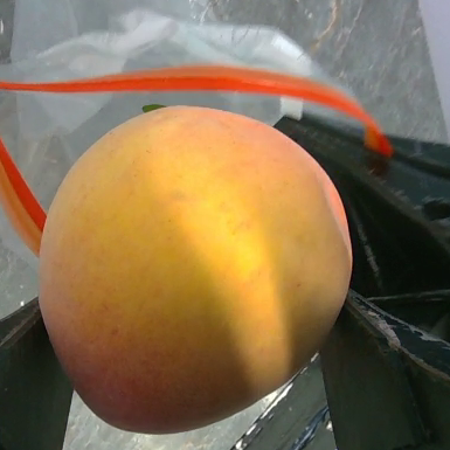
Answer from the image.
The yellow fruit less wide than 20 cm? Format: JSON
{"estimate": true}
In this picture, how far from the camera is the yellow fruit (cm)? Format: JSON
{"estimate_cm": 8.8}
